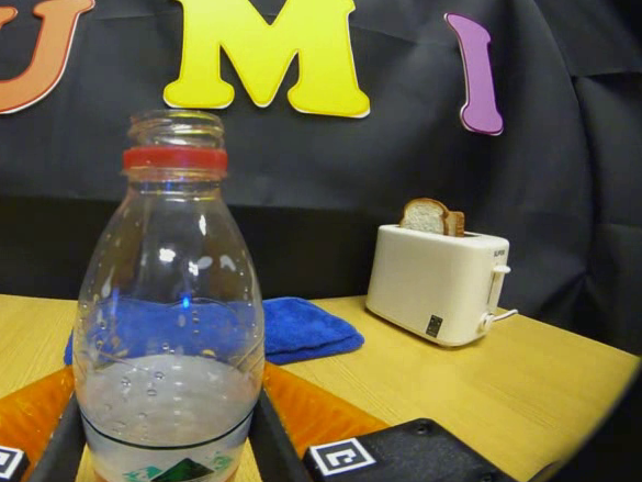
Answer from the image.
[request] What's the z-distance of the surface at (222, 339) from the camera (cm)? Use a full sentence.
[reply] The depth of the surface at (222, 339) is 8.2 cm.
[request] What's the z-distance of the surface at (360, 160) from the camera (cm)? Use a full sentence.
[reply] The depth of the surface at (360, 160) is 55.5 cm.
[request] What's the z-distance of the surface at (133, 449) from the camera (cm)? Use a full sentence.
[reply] The depth of the surface at (133, 449) is 6.9 cm.
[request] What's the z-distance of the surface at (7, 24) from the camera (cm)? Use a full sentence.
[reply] The depth of the surface at (7, 24) is 29.8 cm.
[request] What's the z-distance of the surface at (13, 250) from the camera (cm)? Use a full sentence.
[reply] The depth of the surface at (13, 250) is 36.3 cm.
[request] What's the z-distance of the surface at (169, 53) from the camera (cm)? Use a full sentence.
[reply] The depth of the surface at (169, 53) is 42.2 cm.
